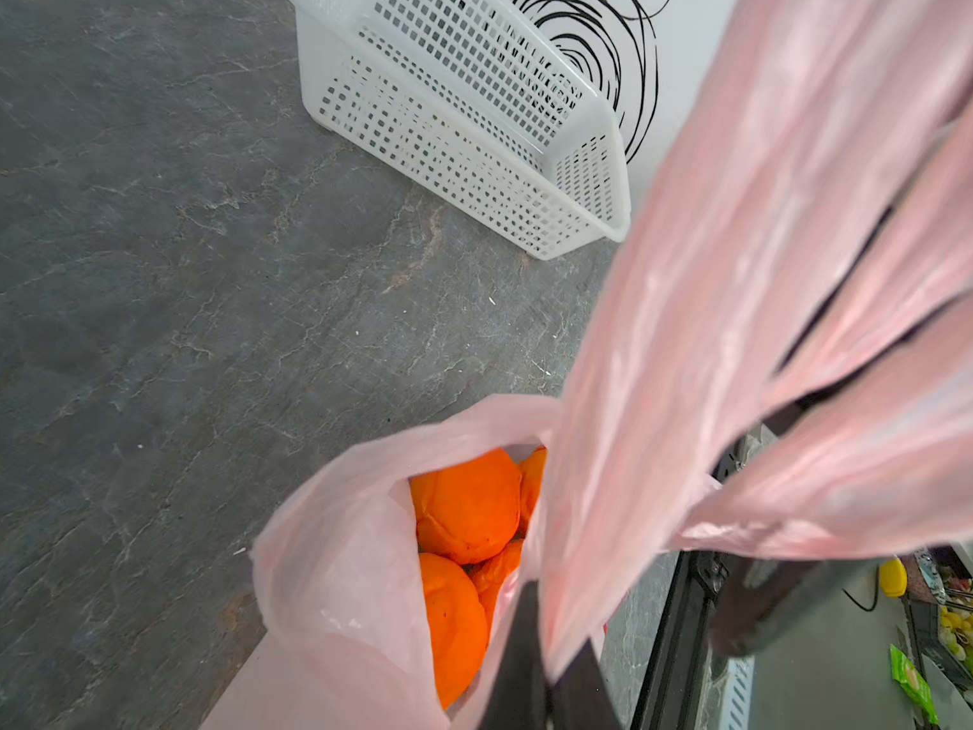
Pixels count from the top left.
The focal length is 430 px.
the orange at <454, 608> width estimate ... 31 millimetres
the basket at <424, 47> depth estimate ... 510 millimetres
